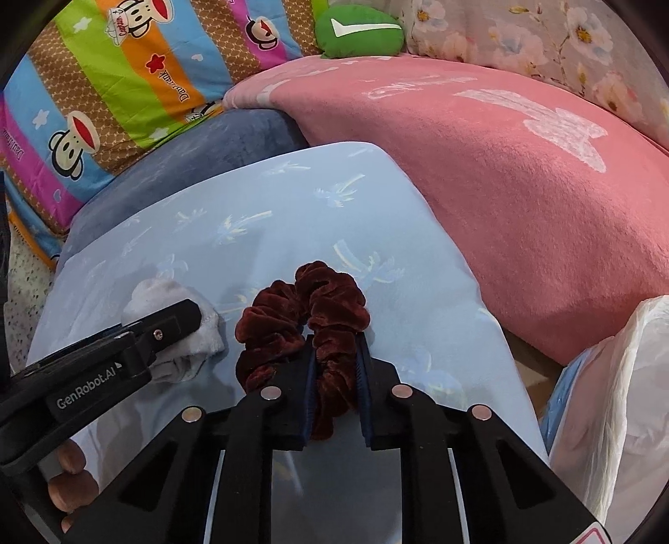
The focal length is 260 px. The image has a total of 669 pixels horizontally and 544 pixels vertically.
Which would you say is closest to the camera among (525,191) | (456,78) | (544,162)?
(544,162)

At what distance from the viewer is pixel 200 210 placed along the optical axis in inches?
9.79

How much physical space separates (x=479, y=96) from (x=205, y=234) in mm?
377

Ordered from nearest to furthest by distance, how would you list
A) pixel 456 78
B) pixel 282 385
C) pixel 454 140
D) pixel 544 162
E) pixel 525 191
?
pixel 282 385 < pixel 544 162 < pixel 525 191 < pixel 454 140 < pixel 456 78

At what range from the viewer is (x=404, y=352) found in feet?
0.407

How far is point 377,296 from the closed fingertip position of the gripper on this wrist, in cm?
4.0

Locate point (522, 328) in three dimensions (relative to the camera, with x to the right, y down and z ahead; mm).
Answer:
(231, 58, 257)

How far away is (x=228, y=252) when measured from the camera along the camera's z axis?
0.194 metres

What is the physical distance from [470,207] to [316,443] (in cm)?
26.9

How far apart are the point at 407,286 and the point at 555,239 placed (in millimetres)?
174

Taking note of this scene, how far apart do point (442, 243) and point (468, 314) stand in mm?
57

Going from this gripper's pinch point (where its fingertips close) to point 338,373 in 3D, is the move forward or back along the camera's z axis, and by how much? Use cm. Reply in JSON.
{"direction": "back", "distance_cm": 2.7}

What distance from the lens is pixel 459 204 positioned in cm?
26.4

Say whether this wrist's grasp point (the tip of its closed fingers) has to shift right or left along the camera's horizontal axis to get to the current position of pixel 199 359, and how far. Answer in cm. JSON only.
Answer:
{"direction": "left", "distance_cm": 8.1}

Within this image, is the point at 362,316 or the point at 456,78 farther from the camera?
the point at 456,78

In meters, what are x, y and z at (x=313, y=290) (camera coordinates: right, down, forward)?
(-0.011, 0.004, 0.128)

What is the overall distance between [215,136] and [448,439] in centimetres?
67.0

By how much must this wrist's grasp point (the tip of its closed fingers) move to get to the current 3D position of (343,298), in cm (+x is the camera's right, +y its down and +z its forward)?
(0.2, -2.9, -1.0)

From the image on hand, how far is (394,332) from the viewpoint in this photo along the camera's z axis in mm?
132

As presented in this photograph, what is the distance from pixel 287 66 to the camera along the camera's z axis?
67.3 cm

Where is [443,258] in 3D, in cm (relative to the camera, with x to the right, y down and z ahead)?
(6.9, -1.5, 15.7)

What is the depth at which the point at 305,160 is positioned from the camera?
27.2 centimetres

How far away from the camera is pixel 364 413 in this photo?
0.076 m

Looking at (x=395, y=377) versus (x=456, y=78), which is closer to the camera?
(x=395, y=377)

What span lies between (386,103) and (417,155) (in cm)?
8.5

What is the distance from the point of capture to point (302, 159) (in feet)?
0.900
